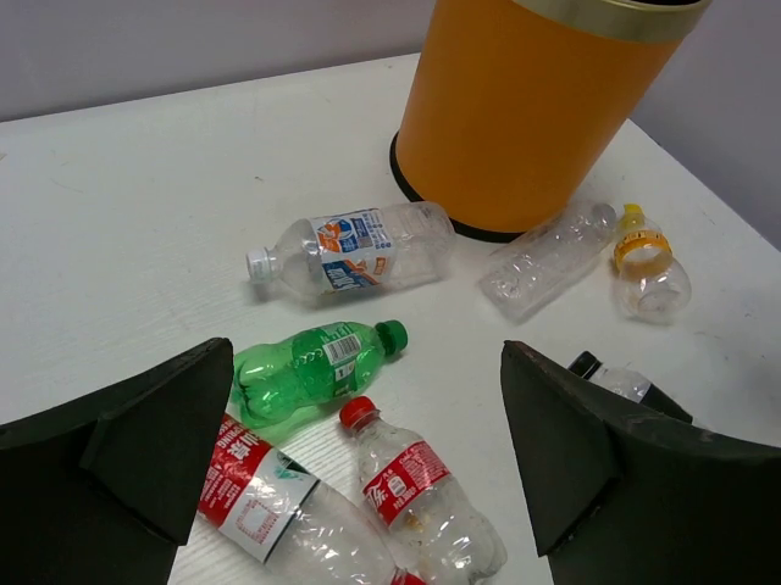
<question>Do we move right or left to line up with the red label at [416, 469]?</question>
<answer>right</answer>
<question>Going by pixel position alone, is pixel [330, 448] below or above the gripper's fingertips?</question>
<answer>below</answer>
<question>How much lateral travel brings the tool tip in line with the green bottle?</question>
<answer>left by 3.9cm</answer>
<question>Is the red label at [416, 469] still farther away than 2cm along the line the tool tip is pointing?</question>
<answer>yes</answer>
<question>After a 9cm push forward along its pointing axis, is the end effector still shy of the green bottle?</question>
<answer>yes</answer>
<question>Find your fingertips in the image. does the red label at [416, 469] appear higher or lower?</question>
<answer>lower</answer>
